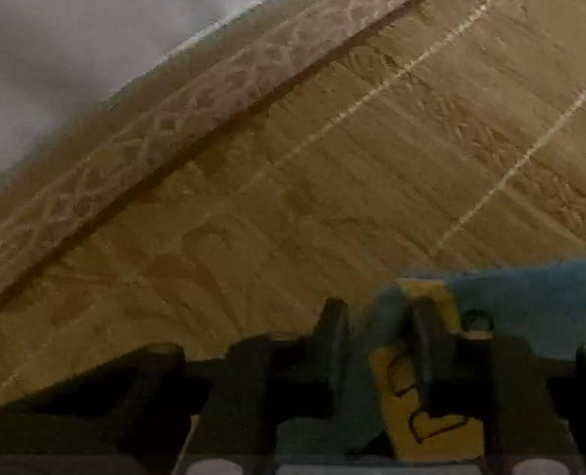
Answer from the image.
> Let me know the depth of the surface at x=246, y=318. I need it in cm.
I'd say 19.4 cm.
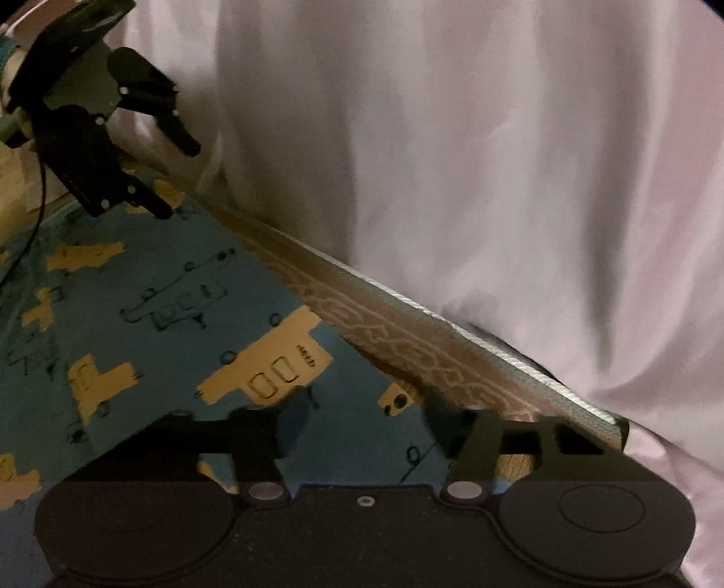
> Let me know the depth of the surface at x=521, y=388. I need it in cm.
I'd say 19.4 cm.
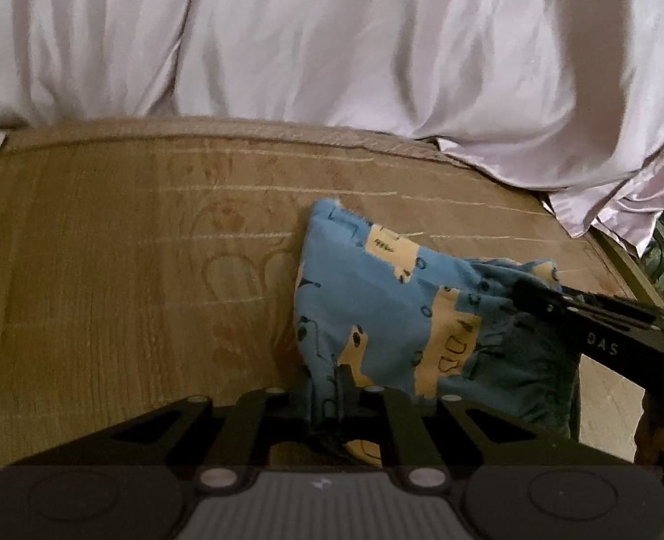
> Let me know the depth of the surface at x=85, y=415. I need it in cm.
I'd say 13.8 cm.
